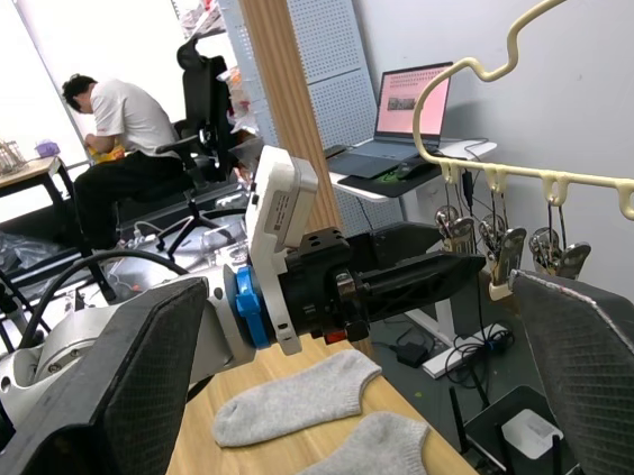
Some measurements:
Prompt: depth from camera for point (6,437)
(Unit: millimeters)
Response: 232

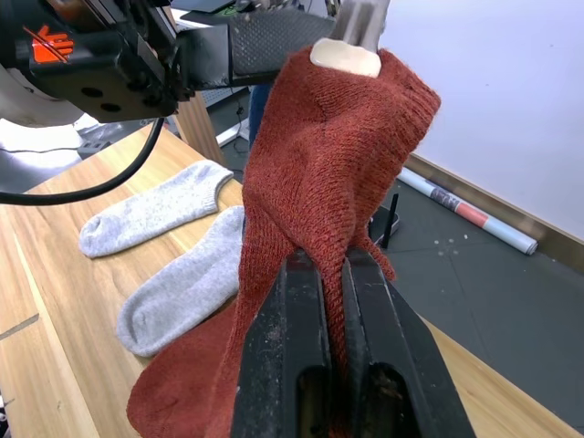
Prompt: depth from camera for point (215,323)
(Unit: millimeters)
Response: 299

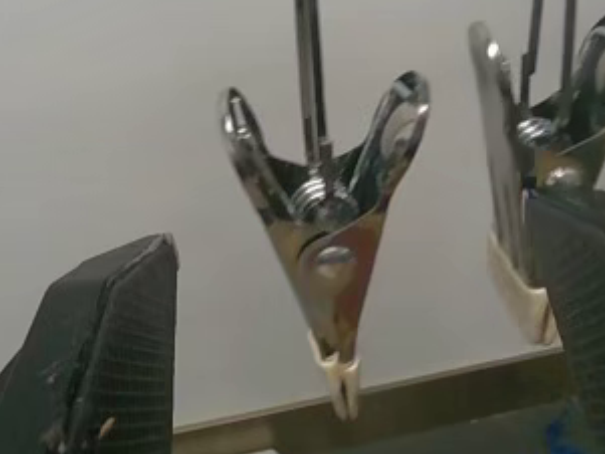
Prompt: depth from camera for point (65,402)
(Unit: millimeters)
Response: 69

